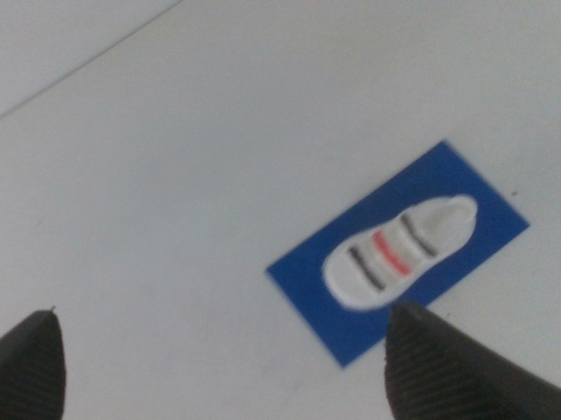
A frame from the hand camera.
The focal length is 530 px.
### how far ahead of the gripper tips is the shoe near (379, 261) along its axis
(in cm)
27.3 centimetres

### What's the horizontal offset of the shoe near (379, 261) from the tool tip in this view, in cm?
right 13.2 centimetres

